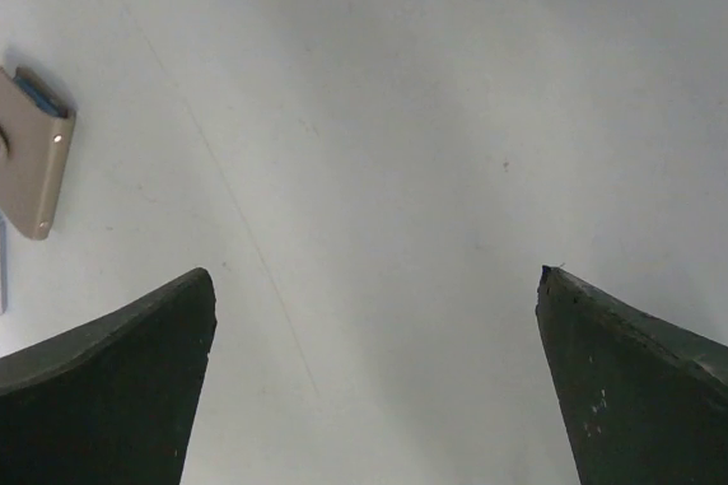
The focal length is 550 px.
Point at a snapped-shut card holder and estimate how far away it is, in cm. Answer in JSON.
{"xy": [29, 119], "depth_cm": 37.2}
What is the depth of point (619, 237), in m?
0.216
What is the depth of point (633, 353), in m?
0.093
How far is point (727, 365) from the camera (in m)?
0.081
